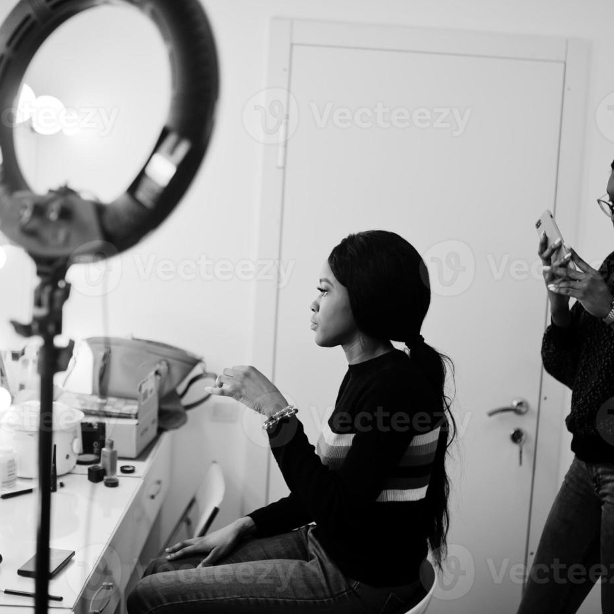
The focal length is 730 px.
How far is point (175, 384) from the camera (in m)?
2.27
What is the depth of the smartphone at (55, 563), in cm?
136.3
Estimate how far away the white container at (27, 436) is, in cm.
182.0
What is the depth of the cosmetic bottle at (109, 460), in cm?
188.3
